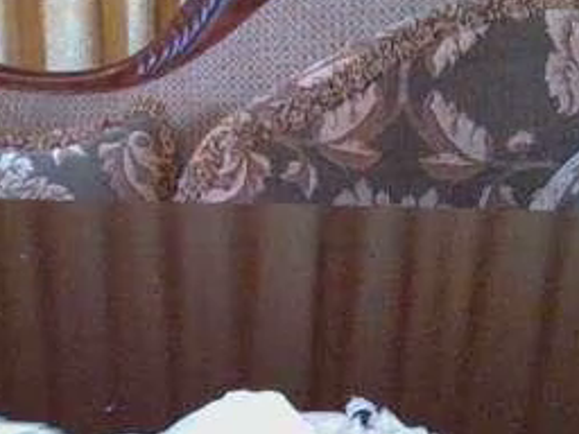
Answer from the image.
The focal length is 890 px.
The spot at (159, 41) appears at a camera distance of 5.4 ft.
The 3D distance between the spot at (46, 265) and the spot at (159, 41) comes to 4.2 ft.
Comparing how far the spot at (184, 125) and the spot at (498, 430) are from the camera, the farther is the spot at (184, 125).
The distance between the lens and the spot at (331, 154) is 4.5 ft.
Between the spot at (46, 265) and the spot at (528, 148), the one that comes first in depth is the spot at (46, 265).
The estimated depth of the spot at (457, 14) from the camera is 4.5 ft.
